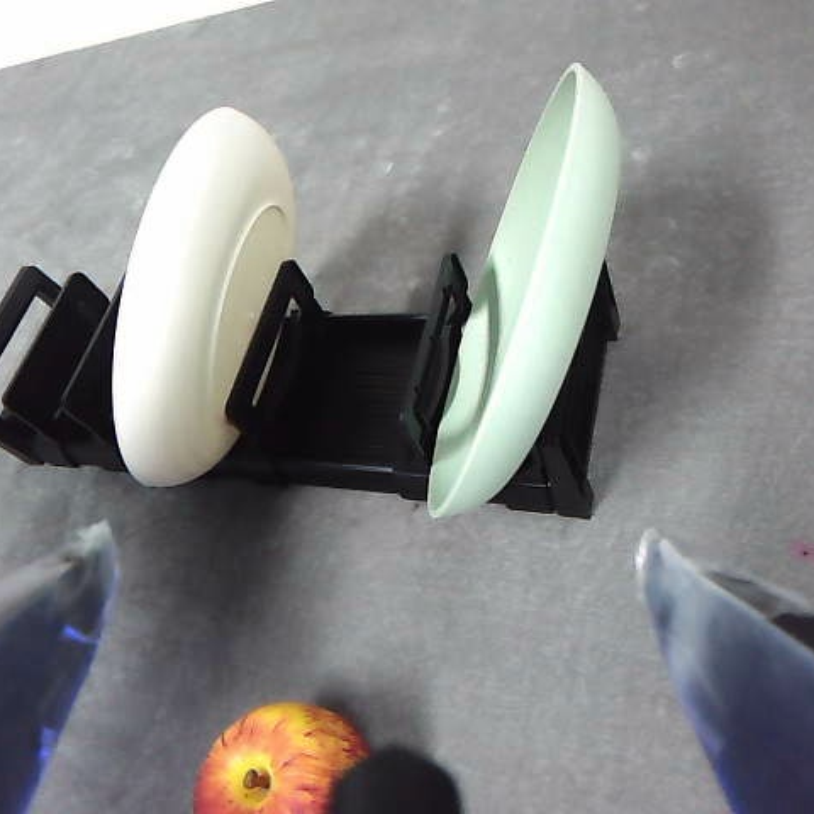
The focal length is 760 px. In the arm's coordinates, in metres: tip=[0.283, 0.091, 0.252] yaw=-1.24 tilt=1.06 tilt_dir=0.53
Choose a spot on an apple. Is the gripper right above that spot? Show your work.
Apple: pixel (282, 757)
Spot straight below the gripper: (577, 806)
Gap right in the picture: about -0.105 m
Gap up in the picture: about 0.013 m
Picture right, in the arm's axes = (cos(yaw), sin(yaw)) = (cos(-1.24), sin(-1.24)) = (0.325, -0.946)
Picture up, in the arm's axes = (-sin(yaw), cos(yaw)) = (0.946, 0.325)
Move = gap right * picture right + gap up * picture up = -0.105 * (0.325, -0.946) + 0.013 * (0.946, 0.325) = (-0.022, 0.104) m
Target = tip + move = (0.283, 0.091) + (-0.022, 0.104) = (0.261, 0.195) m
Length of the move = sqrt((-0.022)^2 + 0.104^2) = 0.106 m
Lined up (within 0.02 m)? 0.106 >= 0.02, so no
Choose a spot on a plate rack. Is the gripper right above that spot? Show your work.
Plate rack: pixel (338, 399)
Spot straight below the gripper: (577, 806)
Gap right in the picture: about -0.109 m
Gap up in the picture: about 0.228 m
Picture right, in the arm's axes = (cos(yaw), sin(yaw)) = (cos(-1.24), sin(-1.24)) = (0.325, -0.946)
Picture up, in the arm's axes = (-sin(yaw), cos(yaw)) = (0.946, 0.325)
Move = gap right * picture right + gap up * picture up = -0.109 * (0.325, -0.946) + 0.228 * (0.946, 0.325) = (0.180, 0.177) m
Target = tip + move = (0.283, 0.091) + (0.180, 0.177) = (0.463, 0.268) m
Length of the move = sqrt(0.180^2 + 0.177^2) = 0.252 m
Lined up (within 0.02 m)? 0.252 >= 0.02, so no
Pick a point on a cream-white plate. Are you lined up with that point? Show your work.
Cream-white plate: pixel (202, 312)
Spot straight below the gripper: (577, 806)
Gap right in the picture: about -0.112 m
Gap up in the picture: about 0.172 m
Picture right, in the arm's axes = (cos(yaw), sin(yaw)) = (cos(-1.24), sin(-1.24)) = (0.325, -0.946)
Picture up, in the arm's axes = (-sin(yaw), cos(yaw)) = (0.946, 0.325)
Move = gap right * picture right + gap up * picture up = -0.112 * (0.325, -0.946) + 0.172 * (0.946, 0.325) = (0.126, 0.162) m
Target = tip + move = (0.283, 0.091) + (0.126, 0.162) = (0.409, 0.253) m
Length of the move = sqrt(0.126^2 + 0.162^2) = 0.205 m
Lined up (within 0.02 m)? 0.205 >= 0.02, so no
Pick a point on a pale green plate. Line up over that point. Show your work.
Pale green plate: pixel (540, 280)
Spot straight below the gripper: (577, 806)
Gap right in the picture: about 0.031 m (measured in the arm's xy plane; from this camera angle, the point appears left of the landing spot)
Gap up in the picture: about 0.121 m
Picture right, in the arm's axes = (cos(yaw), sin(yaw)) = (cos(-1.24), sin(-1.24)) = (0.325, -0.946)
Picture up, in the arm's axes = (-sin(yaw), cos(yaw)) = (0.946, 0.325)
Move = gap right * picture right + gap up * picture up = 0.031 * (0.325, -0.946) + 0.121 * (0.946, 0.325) = (0.125, 0.010) m
Target = tip + move = (0.283, 0.091) + (0.125, 0.010) = (0.408, 0.101) m
Length of the move = sqrt(0.125^2 + 0.010^2) = 0.125 m
Already lined up (within 0.02 m)? 0.125 >= 0.02, so no
